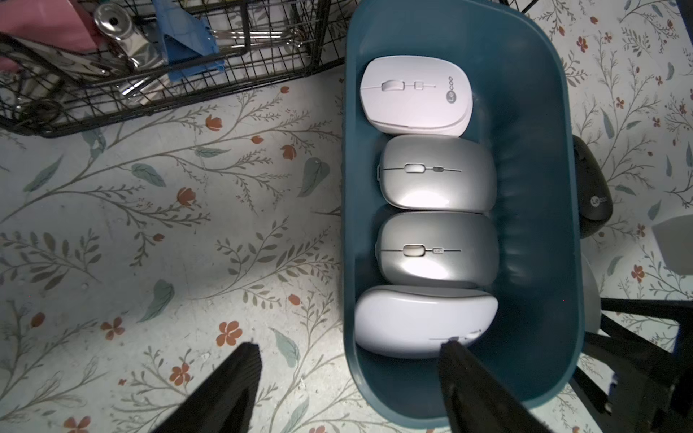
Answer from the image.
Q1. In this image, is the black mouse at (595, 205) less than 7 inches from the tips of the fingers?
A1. Nope

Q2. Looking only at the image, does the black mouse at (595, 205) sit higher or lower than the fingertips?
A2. The black mouse at (595, 205) is higher in the image.

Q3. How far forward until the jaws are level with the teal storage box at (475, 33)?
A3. That'd be 160 millimetres.

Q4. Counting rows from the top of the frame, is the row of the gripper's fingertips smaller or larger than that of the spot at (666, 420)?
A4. The row number is smaller for the gripper's fingertips.

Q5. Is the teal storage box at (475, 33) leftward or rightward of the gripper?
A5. For the teal storage box at (475, 33), it's right.

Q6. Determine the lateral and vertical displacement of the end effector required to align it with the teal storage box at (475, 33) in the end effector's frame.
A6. It's 98 millimetres to the right and 121 millimetres up.

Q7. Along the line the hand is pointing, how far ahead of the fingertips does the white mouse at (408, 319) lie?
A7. About 55 millimetres along the axis.

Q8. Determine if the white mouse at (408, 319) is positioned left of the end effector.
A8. Nope

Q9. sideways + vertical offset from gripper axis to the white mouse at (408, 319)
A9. The alignment correction needed for the white mouse at (408, 319) in the gripper frame is 42 millimetres to the right and 45 millimetres down.

